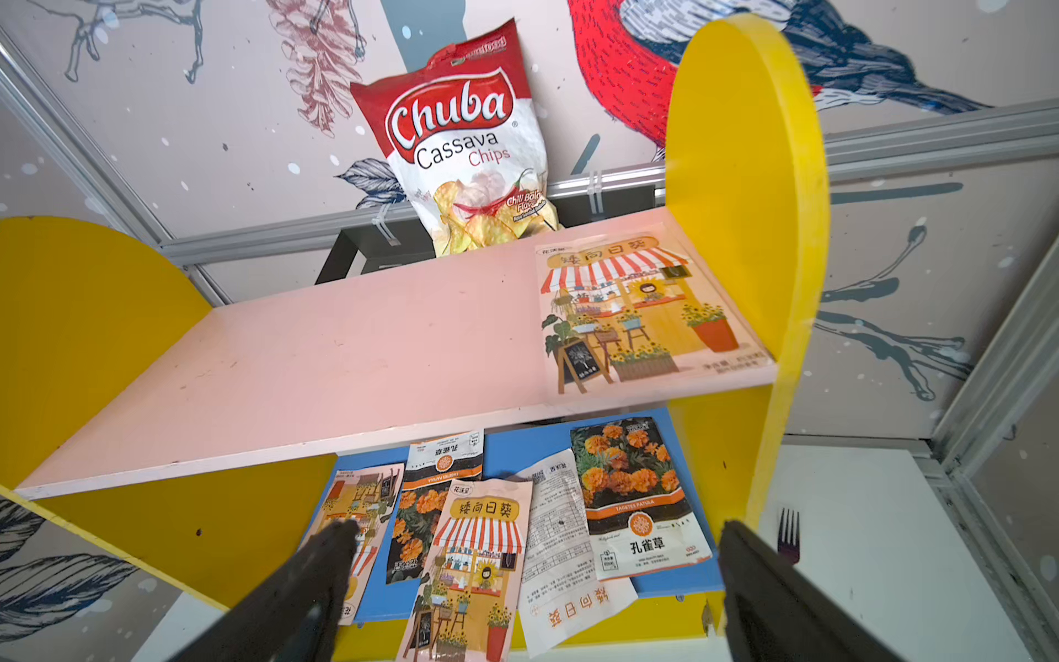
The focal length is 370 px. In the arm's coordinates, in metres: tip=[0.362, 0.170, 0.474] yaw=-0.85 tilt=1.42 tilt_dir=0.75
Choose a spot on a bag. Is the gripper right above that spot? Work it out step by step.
Bag: at (450, 116)
Spot straight below the gripper: (564, 626)
Offset right in the picture ≈ -0.075 m
Offset up in the picture ≈ 0.365 m
Picture right, in the arm's axes = (cos(yaw), sin(yaw)) = (cos(-0.85), sin(-0.85)) = (0.660, -0.751)
Picture up, in the arm's axes = (-sin(yaw), cos(yaw)) = (0.751, 0.660)
Move = offset right × picture right + offset up × picture up = -0.075 × (0.660, -0.751) + 0.365 × (0.751, 0.660) = (0.225, 0.297) m
New position = tip + move = (0.362, 0.170) + (0.225, 0.297) = (0.587, 0.467) m
Length of the move = √(0.225² + 0.297²) = 0.373 m
Lined up (within 0.02 m)? 0.373 ≥ 0.02, so no
